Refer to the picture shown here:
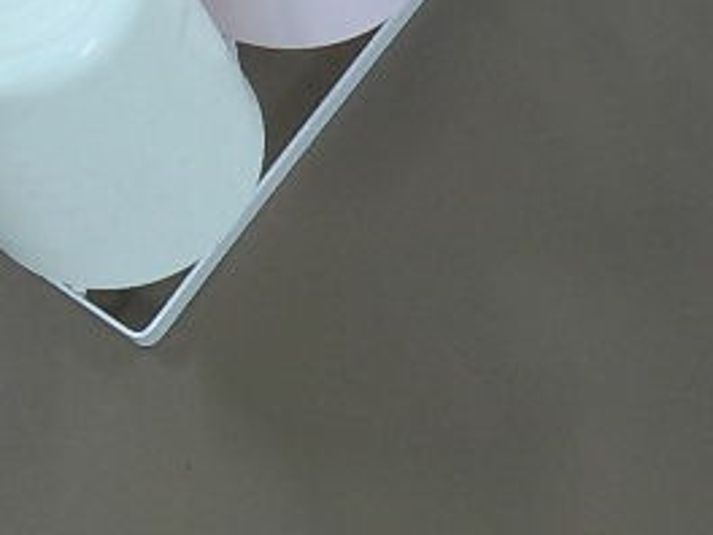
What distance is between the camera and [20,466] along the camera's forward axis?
38.7cm

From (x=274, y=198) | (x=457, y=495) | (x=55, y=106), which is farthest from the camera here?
(x=274, y=198)

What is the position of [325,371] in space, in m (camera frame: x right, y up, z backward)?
(-0.010, -0.032, -0.392)

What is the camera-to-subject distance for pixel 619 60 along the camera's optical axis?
0.417m

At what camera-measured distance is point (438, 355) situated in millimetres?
393

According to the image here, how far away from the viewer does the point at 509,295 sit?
398mm

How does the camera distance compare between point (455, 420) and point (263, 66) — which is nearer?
point (455, 420)

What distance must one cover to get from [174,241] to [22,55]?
2.75 inches

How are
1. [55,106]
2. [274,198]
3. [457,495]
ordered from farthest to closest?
[274,198] > [457,495] > [55,106]

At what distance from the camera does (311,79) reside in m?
0.417

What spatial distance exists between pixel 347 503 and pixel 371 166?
0.109m

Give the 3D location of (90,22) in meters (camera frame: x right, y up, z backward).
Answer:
(-0.050, 0.046, -0.248)

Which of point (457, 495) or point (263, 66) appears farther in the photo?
point (263, 66)

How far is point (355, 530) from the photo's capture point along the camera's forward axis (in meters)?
0.379

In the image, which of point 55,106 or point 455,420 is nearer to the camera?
point 55,106

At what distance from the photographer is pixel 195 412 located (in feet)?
1.279

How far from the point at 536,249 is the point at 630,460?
74 millimetres

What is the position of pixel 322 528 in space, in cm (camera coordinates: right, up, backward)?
(-1.0, -7.9, -38.0)

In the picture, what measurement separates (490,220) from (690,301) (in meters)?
0.069

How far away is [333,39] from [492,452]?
0.138 meters

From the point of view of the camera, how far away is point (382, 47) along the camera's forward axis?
418mm

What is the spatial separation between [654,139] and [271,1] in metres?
0.155

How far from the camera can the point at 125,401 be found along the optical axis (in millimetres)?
391
